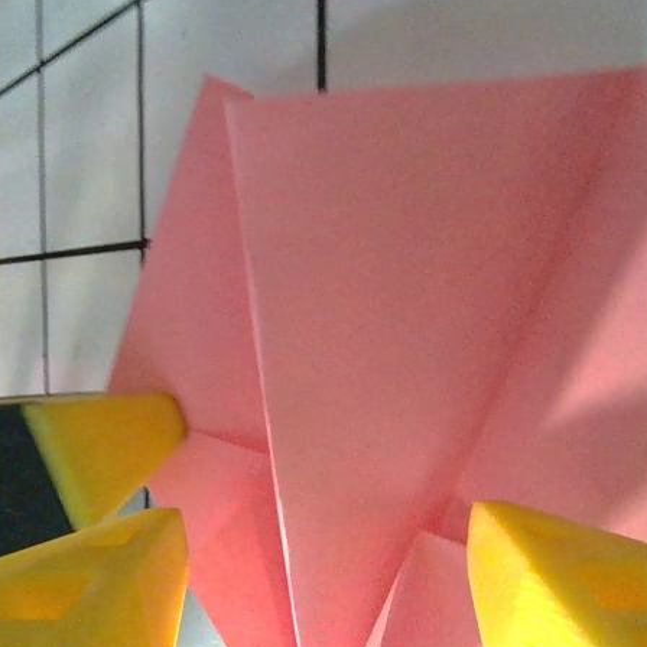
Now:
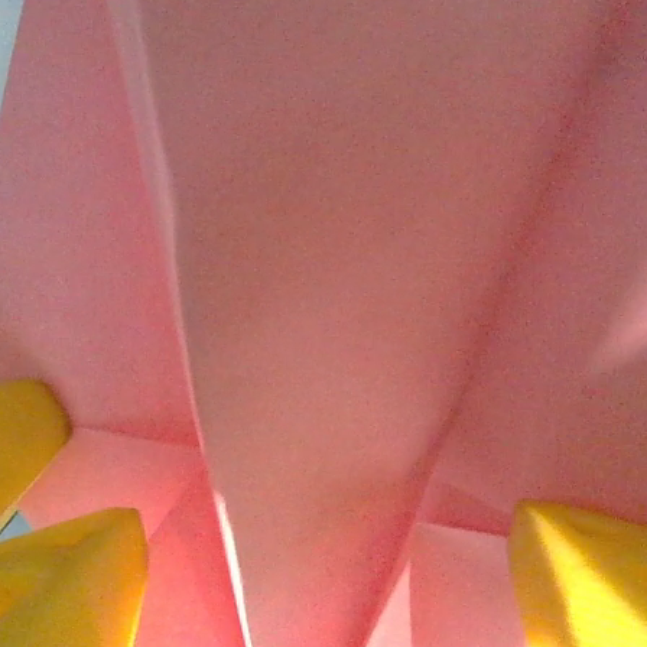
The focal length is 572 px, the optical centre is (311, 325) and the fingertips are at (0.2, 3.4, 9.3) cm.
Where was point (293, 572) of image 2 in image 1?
[329, 561]
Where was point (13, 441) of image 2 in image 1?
[147, 437]
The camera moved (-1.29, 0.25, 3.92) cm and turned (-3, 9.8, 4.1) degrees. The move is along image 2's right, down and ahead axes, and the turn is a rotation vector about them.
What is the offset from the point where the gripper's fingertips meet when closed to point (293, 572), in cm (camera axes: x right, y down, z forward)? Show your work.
Match in image 1: (329, 561)
Lens distortion: small
With the camera's turn undone = (329, 561) rotated by (3, -9.8, -4.1) degrees = (247, 530)
Disparity in x = 247 - 293 = -46 px
Pixels from centre = 247 - 311 = -64 px
Depth = (focal length × move right - pixels from centre × move ahead) / disparity = (572 × (-1.29) - (-64) × 3.92) / (-46) = (-737.88 - (-250.88)) / (-46) = -487 / (-46) = 10.6 cm
Right of the camera = (x - centre x) × depth / focal length = (293 - 311) × 10.6 / 572 = -0.3 cm
Down from the camera = (y - centre y) × depth / focal length = (572 - 325) × 10.6 / 572 = 4.6 cm
Offset = (right, down, depth) - fingertips = (-0.3, 4.6, 10.6) - (0.2, 3.4, 9.3) = (-0.5, 1.2, 1.3) cm
If I closed now, would that point be between the fingertips? maybe
